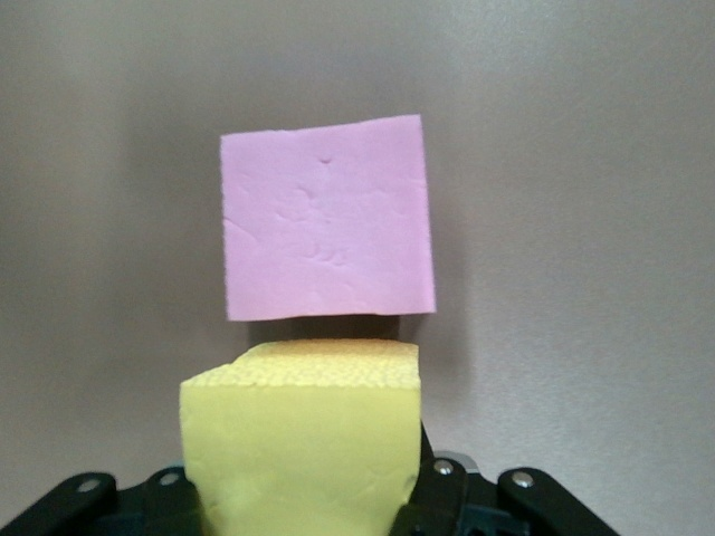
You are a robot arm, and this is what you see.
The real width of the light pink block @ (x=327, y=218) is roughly 2.5in.
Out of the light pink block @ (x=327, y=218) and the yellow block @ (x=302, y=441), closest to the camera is the yellow block.
